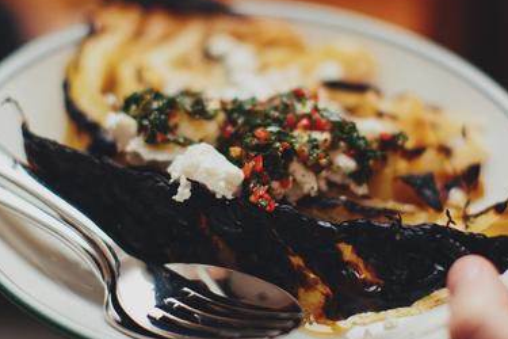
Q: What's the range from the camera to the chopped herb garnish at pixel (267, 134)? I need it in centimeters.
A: Approx. 43.3 cm
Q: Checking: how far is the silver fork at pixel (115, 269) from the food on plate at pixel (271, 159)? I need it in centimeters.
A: Approx. 7.2 cm
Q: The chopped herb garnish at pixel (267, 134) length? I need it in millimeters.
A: Approx. 112 mm
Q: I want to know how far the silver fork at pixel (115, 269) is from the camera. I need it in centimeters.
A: Approx. 41.2 cm
